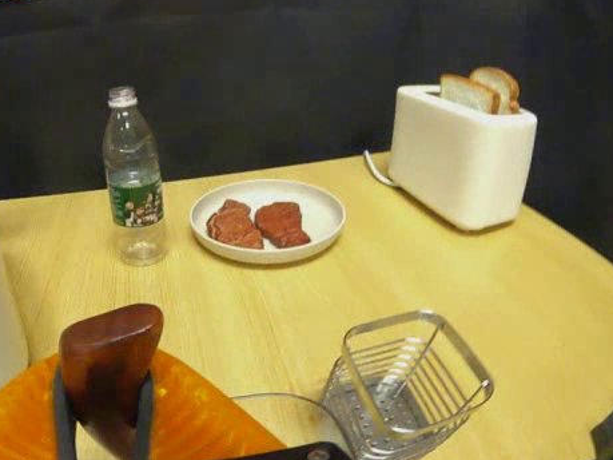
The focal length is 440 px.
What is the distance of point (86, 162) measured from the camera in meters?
0.668

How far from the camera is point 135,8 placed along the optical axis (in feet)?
1.864

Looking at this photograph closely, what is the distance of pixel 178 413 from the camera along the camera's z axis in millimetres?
101

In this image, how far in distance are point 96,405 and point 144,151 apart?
0.356m

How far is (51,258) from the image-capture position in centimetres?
45.2

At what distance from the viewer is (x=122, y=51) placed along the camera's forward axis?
596mm

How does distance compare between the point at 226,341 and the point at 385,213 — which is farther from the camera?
the point at 385,213

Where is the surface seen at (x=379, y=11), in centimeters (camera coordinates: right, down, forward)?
(18.6, -44.6, 73.7)

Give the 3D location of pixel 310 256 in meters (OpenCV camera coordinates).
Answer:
(0.006, 0.033, 0.487)

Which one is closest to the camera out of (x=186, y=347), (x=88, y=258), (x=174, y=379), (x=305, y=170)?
(x=174, y=379)

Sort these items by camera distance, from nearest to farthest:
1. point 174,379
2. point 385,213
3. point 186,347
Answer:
point 174,379, point 186,347, point 385,213

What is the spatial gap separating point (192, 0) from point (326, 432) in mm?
689

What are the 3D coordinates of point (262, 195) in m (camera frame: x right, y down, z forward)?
(-0.063, -0.054, 0.606)

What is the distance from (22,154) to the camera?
2.020 ft

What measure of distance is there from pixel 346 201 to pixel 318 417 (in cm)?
38.5

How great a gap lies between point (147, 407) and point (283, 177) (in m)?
0.617

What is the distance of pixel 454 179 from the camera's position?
1.666 ft

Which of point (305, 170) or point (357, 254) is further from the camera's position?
point (305, 170)

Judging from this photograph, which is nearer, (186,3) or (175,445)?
(175,445)

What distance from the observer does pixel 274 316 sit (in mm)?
393

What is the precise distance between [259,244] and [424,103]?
294 millimetres

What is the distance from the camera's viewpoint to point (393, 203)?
60.8cm

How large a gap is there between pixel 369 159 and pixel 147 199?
426 millimetres
